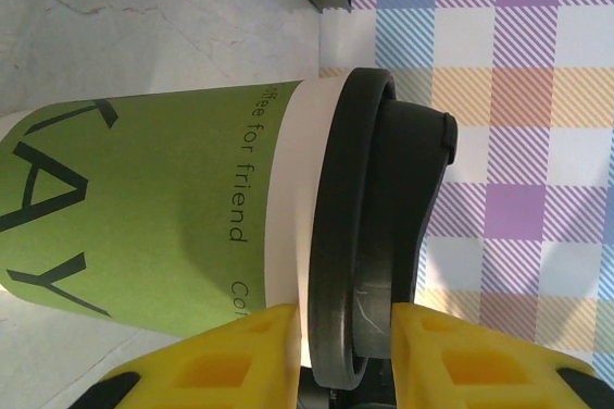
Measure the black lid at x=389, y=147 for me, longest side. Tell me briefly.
About 70 millimeters, I think.
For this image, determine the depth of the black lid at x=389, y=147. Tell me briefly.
Close to 98 millimeters.
